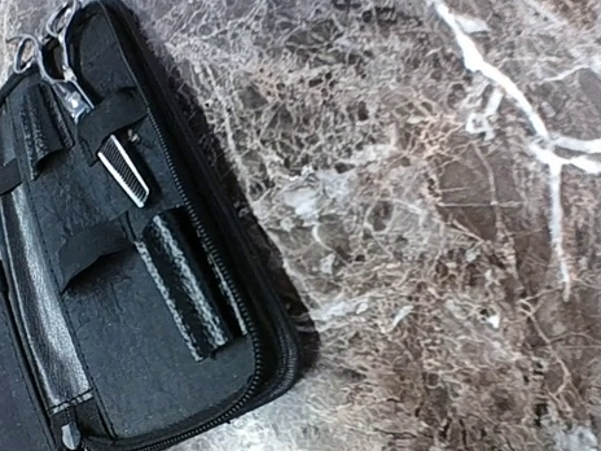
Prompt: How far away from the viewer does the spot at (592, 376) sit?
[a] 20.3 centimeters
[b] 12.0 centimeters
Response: b

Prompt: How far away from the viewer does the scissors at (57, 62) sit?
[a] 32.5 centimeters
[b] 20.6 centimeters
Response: b

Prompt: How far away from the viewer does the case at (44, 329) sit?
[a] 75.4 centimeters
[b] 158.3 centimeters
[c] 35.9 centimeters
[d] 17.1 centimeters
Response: d

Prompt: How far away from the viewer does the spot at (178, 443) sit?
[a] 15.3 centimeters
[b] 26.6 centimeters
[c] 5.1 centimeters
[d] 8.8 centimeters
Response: a

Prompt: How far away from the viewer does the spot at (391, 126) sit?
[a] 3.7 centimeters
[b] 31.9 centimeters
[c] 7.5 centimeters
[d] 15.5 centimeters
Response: d

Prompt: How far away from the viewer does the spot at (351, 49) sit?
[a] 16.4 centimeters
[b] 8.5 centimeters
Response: a

